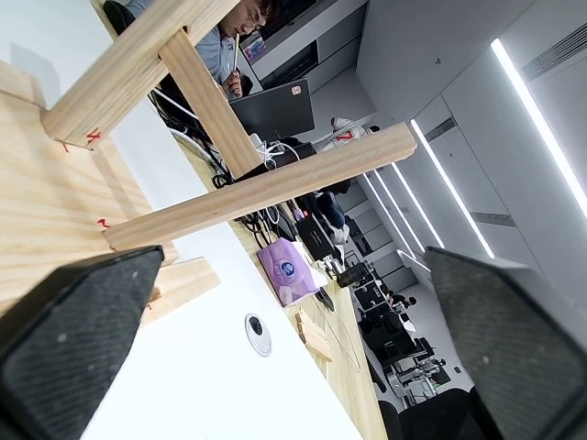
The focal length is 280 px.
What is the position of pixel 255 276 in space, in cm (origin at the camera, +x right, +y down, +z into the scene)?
(-6.1, 6.5, 44.7)

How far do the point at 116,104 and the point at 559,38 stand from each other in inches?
114.07

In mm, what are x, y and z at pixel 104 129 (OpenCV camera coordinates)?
(-148, -83, 219)

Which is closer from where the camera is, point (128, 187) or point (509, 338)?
point (509, 338)

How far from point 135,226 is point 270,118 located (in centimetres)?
60.6

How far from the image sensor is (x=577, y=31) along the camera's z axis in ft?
5.748

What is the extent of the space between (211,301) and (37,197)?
18.2 centimetres

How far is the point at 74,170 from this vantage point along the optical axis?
19.7cm

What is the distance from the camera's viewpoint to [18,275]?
130 millimetres

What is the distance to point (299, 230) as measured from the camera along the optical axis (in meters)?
1.144

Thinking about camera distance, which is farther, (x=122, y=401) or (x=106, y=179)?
(x=106, y=179)

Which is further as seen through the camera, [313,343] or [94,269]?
[313,343]

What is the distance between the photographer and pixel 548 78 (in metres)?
2.111

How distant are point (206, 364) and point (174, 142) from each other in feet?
1.140

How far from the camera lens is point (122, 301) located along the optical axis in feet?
0.239

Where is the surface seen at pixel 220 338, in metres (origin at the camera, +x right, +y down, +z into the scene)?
(-0.074, 0.105, 0.284)

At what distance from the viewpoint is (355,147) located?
0.578 feet

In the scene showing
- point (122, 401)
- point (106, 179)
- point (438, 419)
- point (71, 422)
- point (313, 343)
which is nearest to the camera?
point (71, 422)

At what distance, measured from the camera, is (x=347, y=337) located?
33.62 inches

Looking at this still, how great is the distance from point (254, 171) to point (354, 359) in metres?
0.729

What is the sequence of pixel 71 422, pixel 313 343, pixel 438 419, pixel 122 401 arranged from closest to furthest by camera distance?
pixel 71 422 < pixel 122 401 < pixel 313 343 < pixel 438 419

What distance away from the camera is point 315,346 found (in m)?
0.526

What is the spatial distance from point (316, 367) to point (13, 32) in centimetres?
56.2
